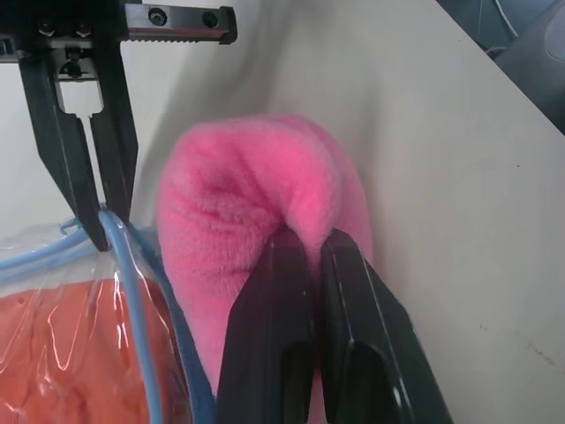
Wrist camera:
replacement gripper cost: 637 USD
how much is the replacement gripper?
The replacement gripper costs 637 USD.
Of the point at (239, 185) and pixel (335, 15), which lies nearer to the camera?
The point at (239, 185).
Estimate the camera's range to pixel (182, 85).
0.235 meters.
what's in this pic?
A wrist-camera view of gripper jaws at a fluffy pink cloth on a pale surface, with a second gripper holding the blue edge of a clear plastic bag with something orange-red inside.
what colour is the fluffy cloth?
Bright pink
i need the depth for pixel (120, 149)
0.135 meters.
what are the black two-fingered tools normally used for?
They're robot grippers, used for grasping and moving objects.
